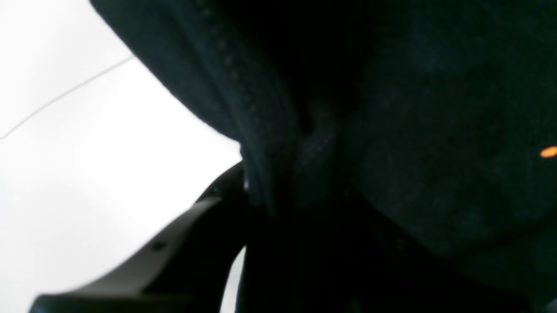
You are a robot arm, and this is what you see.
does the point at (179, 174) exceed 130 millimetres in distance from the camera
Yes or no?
yes
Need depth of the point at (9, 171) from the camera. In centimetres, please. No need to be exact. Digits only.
20
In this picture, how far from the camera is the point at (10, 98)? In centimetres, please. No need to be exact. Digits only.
17
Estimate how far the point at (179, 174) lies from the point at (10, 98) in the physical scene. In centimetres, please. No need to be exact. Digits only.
15
